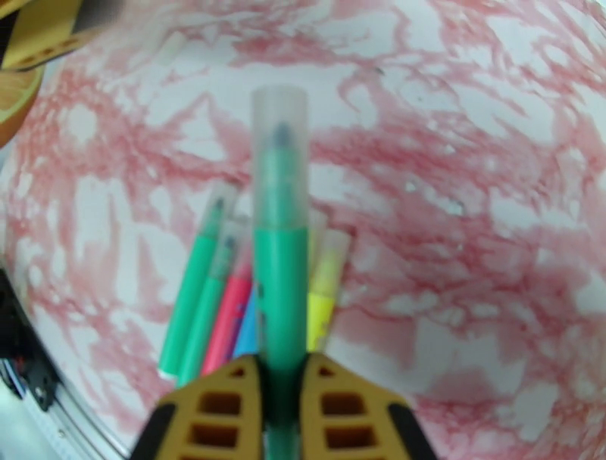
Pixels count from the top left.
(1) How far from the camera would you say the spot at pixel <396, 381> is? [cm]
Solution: 15.0 cm or so.
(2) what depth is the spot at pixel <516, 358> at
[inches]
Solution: Close to 5.2 in.
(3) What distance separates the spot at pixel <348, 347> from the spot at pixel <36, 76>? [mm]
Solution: The distance is about 623 mm.
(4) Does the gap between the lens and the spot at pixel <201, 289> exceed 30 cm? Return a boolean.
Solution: False
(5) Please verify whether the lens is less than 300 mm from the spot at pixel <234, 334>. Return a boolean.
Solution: True
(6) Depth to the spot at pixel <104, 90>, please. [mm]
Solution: Close to 279 mm.
